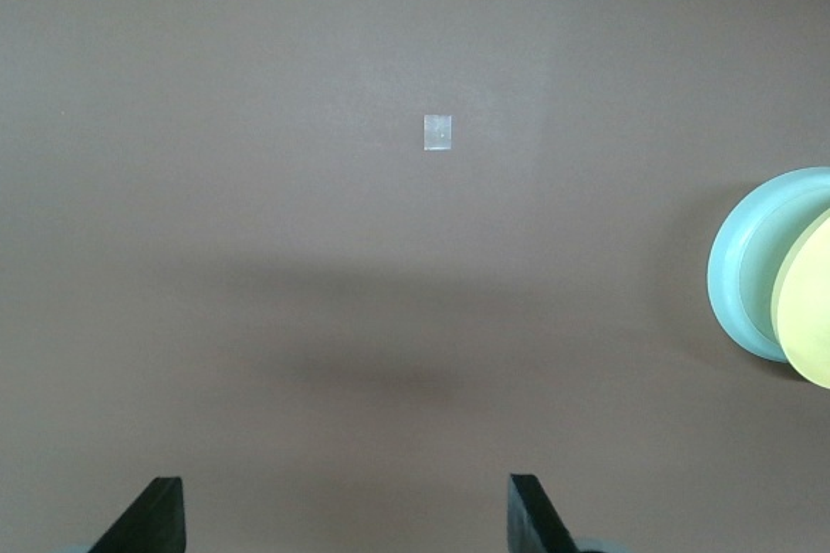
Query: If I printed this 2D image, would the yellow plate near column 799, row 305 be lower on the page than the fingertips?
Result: No.
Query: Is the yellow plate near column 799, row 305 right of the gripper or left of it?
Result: The yellow plate near column 799, row 305? right.
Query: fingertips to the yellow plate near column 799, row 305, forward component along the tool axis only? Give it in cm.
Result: Looks like 26.4 centimeters.
